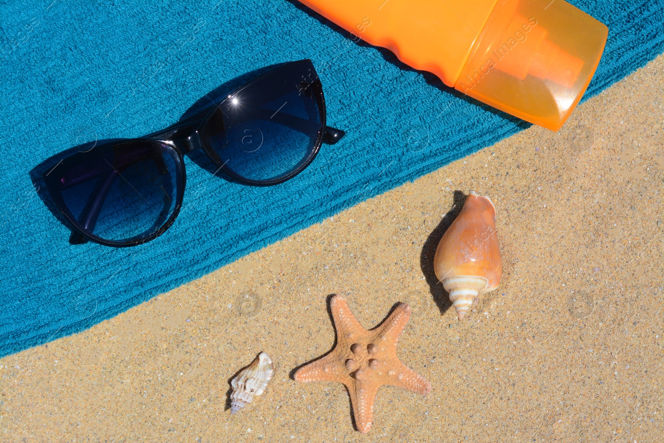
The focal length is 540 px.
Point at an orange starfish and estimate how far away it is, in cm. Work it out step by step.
Location: (364, 361)
Edges: (343, 298), (368, 429)
Apparent span = √((368 − 343)² + (429 − 298)²) = 133 px
Actual span ≈ 6.7 cm
Depth = focal length × actual span ÷ apparent span = 540 × 6.7 ÷ 133 = 27.2 cm
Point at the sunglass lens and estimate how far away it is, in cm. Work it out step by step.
Location: (120, 189)
Edges: (52, 194), (182, 183)
Apparent span = √((182 − 52)² + (194 − 183)²) = 130 px
Actual span ≈ 6.0 cm
Depth = focal length × actual span ÷ apparent span = 540 × 6.0 ÷ 130 = 24.9 cm
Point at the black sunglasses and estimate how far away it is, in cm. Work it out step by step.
Location: (157, 163)
Edges: (64, 214), (324, 99)
Apparent span = √((324 − 64)² + (214 − 99)²) = 284 px
Actual span ≈ 13.1 cm
Depth = focal length × actual span ÷ apparent span = 540 × 13.1 ÷ 284 = 24.9 cm
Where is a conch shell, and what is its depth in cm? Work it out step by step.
Location: (469, 254)
Edges: (459, 318), (479, 196)
Apparent span = √((479 − 459)² + (318 − 196)²) = 124 px
Actual span ≈ 6.1 cm
Depth = focal length × actual span ÷ apparent span = 540 × 6.1 ÷ 124 = 26.6 cm
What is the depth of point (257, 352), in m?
0.280
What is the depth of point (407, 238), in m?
0.284
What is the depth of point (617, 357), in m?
0.287
